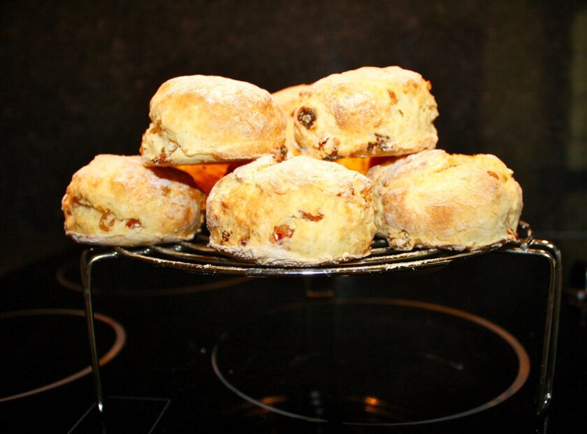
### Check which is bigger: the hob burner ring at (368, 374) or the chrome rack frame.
chrome rack frame

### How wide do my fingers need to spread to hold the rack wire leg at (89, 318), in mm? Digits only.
3

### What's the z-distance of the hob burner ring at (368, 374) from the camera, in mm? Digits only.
433

